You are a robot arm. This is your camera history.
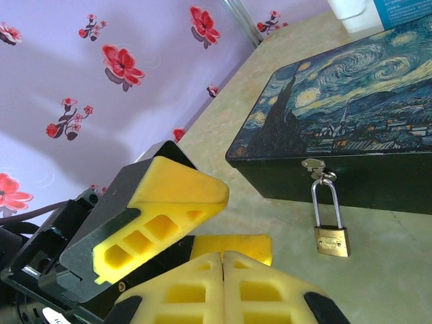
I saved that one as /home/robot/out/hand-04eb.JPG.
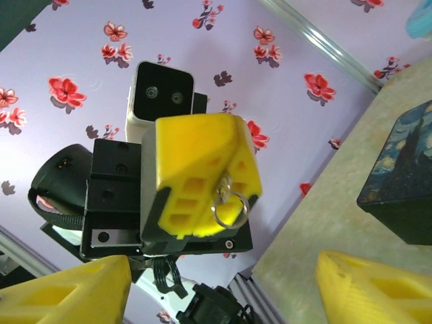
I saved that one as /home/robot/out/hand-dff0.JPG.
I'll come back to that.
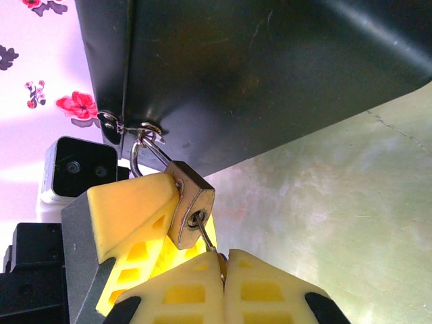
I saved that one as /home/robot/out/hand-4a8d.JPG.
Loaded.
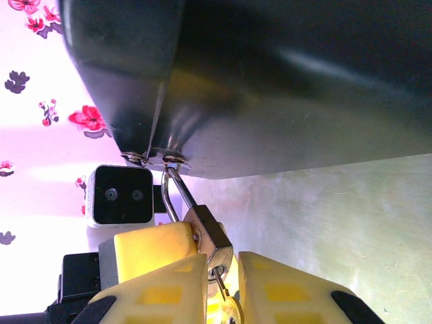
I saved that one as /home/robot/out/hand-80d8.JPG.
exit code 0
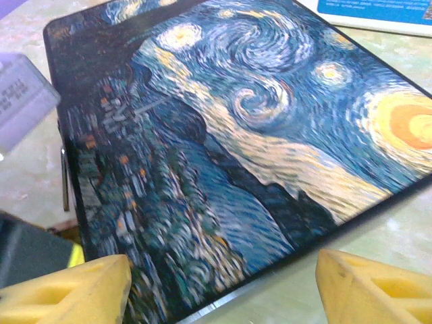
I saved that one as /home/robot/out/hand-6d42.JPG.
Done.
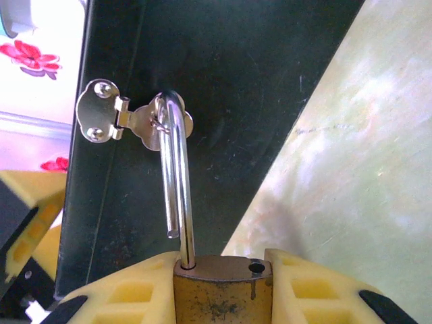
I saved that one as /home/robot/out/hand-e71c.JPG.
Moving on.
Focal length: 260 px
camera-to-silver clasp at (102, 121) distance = 9 centimetres
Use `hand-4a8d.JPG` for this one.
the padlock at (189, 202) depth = 10 centimetres
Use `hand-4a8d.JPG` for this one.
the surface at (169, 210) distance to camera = 10 centimetres
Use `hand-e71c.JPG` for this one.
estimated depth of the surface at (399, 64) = 8 centimetres
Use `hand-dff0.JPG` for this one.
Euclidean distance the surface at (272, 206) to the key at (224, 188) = 71 centimetres
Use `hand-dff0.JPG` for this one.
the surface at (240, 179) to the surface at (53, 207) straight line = 18 centimetres
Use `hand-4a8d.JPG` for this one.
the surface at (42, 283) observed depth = 12 centimetres
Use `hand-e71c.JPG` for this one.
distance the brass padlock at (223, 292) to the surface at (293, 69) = 8 centimetres
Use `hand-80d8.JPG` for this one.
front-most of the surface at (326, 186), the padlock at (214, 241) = the padlock at (214, 241)
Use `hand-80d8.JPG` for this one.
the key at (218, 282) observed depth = 11 centimetres
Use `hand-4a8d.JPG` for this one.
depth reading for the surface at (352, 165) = 13 centimetres
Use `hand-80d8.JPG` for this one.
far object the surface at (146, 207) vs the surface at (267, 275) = the surface at (146, 207)
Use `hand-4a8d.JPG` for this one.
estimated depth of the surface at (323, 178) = 15 centimetres
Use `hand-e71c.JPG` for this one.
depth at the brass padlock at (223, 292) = 7 centimetres
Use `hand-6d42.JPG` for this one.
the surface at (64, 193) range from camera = 23 centimetres
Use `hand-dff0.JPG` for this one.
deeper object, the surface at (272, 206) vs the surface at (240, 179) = the surface at (272, 206)
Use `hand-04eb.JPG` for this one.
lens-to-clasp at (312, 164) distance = 24 centimetres
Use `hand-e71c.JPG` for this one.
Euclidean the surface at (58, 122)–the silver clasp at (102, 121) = 78 centimetres
